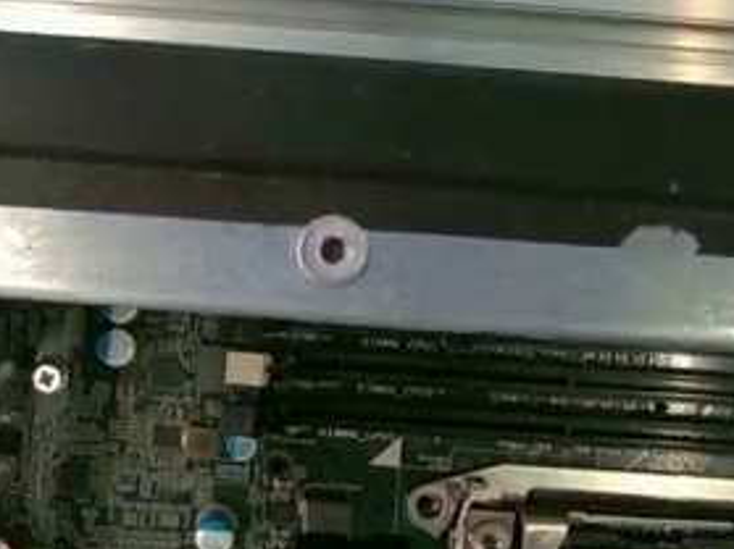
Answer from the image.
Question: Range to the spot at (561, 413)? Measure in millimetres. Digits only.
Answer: 228

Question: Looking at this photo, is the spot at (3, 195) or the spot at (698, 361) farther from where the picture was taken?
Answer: spot at (698, 361)

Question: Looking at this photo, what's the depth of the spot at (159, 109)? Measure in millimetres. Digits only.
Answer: 71

